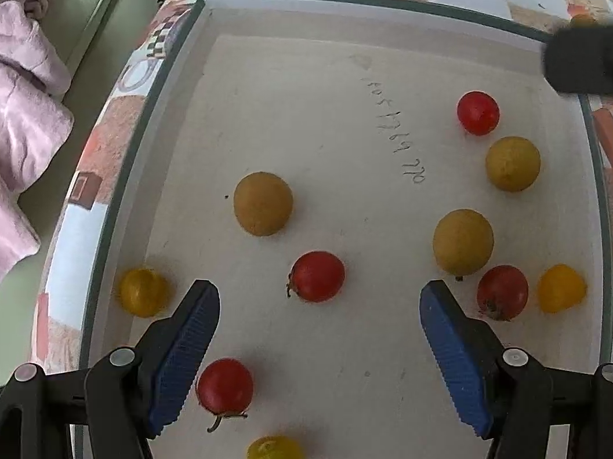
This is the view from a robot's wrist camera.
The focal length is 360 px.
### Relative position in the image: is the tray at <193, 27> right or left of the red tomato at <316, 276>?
left

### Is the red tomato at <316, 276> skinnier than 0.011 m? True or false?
false

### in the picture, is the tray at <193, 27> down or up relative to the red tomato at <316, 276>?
up

